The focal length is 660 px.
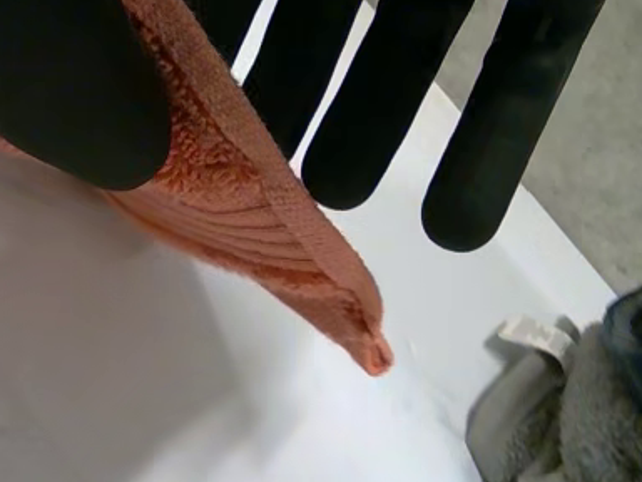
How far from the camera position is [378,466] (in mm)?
241

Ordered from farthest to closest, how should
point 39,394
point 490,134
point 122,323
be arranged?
point 122,323, point 39,394, point 490,134

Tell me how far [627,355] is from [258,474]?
133 mm

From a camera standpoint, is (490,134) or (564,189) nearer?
(490,134)

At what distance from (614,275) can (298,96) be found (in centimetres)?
56.9

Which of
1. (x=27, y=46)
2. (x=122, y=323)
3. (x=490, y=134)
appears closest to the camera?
(x=27, y=46)

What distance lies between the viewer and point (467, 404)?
0.311 metres

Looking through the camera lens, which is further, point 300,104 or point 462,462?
point 462,462

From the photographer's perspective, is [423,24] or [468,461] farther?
[468,461]

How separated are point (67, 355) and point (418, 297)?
8.34 inches

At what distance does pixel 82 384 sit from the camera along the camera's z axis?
170mm

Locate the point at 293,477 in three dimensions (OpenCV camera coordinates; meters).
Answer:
(-0.009, 0.074, 0.209)

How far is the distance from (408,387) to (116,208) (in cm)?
14.6

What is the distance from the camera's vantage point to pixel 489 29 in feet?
1.998

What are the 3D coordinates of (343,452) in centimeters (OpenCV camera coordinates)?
(0.7, 7.3, 23.2)

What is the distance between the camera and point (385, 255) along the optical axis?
0.352 meters

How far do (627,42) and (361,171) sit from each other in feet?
1.711

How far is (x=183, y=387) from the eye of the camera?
0.195 metres

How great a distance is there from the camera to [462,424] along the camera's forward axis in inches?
11.72

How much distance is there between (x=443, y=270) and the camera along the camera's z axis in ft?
1.290

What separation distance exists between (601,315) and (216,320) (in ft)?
1.389

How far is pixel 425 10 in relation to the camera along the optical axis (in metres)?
0.131

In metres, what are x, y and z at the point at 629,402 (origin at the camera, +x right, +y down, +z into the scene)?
(0.110, 0.058, 0.248)
